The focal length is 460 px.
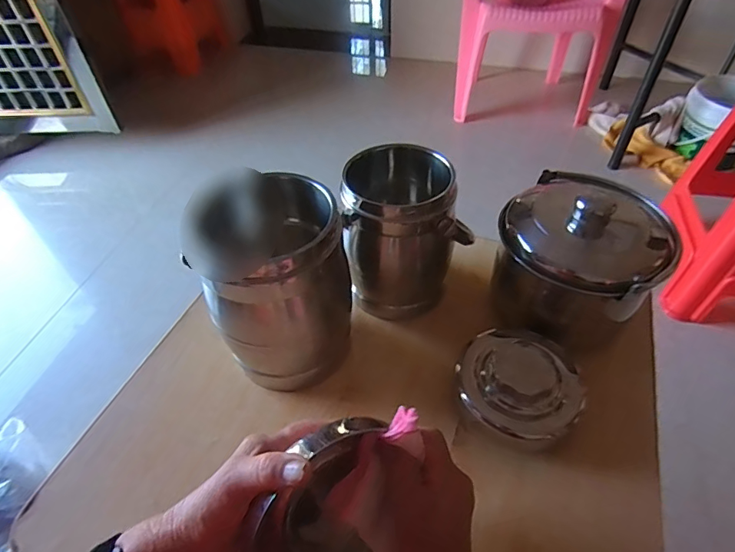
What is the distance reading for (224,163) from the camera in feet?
6.35

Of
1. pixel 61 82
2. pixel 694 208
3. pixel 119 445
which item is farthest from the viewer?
pixel 61 82

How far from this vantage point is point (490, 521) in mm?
444

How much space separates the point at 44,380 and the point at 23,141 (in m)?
1.21

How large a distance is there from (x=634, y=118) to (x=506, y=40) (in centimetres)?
86.7

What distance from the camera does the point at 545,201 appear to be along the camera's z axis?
20.90 inches

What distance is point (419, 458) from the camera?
36.5 cm

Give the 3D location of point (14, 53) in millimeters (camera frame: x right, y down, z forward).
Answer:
(-1217, -766, 1583)

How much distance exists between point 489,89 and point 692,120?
35.47 inches

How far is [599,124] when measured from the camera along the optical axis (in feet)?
5.92

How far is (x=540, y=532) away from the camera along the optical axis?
1.411ft

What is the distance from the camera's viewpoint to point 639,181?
1647mm

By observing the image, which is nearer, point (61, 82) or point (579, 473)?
point (579, 473)

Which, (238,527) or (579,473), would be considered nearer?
(238,527)

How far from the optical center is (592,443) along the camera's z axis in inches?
19.06

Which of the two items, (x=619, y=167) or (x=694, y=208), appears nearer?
(x=694, y=208)

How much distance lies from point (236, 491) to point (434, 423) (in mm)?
256

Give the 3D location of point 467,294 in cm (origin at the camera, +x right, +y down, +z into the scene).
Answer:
(13.9, 2.6, 63.9)

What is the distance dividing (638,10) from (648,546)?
2102 millimetres

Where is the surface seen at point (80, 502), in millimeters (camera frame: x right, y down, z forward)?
(-295, 232, 472)

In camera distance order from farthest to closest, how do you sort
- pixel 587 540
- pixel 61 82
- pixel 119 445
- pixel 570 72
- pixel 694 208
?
pixel 570 72 → pixel 61 82 → pixel 694 208 → pixel 119 445 → pixel 587 540

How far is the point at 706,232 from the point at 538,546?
102.8cm

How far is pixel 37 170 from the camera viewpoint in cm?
187.8
